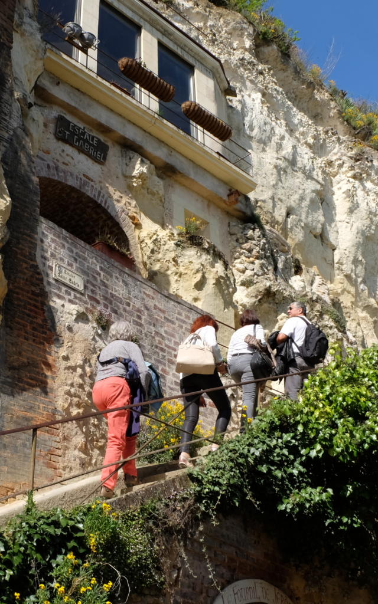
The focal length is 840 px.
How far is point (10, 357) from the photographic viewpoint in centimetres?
998

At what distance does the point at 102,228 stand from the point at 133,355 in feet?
23.0

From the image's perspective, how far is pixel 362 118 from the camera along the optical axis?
25797 millimetres

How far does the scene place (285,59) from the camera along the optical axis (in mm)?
23703

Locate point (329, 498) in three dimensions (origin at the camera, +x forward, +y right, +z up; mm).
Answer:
(8664, 1453, -2034)

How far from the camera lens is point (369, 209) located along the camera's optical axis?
75.0 feet

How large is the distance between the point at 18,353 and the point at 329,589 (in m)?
4.55

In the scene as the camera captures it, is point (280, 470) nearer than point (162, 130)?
Yes

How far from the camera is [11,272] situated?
10547 mm

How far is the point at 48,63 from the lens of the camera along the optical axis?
1480 centimetres

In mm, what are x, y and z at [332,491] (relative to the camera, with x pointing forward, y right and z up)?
(8922, 1534, -2019)

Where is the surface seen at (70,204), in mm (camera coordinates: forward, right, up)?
(14984, -2122, 1751)

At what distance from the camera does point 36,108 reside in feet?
44.4

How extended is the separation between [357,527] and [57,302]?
15.6 feet

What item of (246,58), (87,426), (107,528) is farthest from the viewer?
(246,58)

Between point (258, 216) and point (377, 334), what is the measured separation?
4.87 metres

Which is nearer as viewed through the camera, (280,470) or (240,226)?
(280,470)

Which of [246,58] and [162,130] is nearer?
[162,130]

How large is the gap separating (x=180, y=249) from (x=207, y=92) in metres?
4.96

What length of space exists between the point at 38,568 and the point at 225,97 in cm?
1528

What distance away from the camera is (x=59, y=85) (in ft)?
49.3

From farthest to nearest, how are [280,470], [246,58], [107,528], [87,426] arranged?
[246,58]
[87,426]
[280,470]
[107,528]

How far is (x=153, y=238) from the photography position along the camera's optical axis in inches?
617
